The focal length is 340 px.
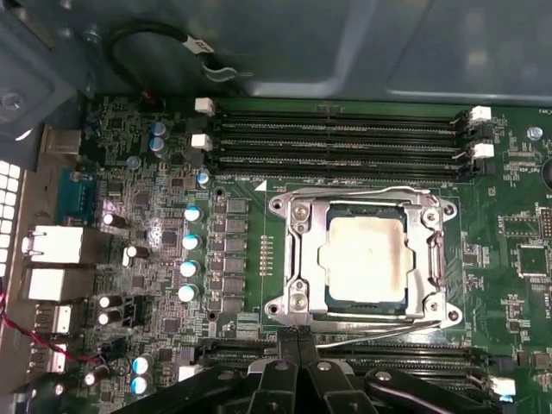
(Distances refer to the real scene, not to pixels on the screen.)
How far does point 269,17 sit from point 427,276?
0.471 feet

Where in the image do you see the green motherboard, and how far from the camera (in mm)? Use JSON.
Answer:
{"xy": [138, 172], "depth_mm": 192}

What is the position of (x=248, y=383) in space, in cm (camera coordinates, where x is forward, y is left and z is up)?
(10.7, 0.8, -5.4)

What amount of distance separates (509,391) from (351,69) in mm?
170

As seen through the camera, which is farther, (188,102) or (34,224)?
(188,102)

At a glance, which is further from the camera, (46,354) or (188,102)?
(188,102)

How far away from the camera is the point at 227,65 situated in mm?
175

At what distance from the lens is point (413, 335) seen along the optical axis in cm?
17.4

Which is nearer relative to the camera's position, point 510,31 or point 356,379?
point 356,379

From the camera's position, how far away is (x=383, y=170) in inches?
7.41

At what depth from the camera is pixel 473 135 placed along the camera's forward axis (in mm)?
180

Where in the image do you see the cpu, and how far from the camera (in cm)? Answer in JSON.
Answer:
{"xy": [360, 258], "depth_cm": 17.5}

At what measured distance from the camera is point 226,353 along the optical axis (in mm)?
172

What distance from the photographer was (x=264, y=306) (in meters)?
0.179

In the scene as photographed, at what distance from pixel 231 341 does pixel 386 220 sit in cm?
10.1

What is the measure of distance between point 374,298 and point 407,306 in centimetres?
1.7

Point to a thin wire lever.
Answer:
(360, 340)

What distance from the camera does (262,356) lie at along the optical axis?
0.565ft

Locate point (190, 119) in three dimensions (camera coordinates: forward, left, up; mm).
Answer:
(196, 48, 52)

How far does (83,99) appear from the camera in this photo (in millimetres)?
196
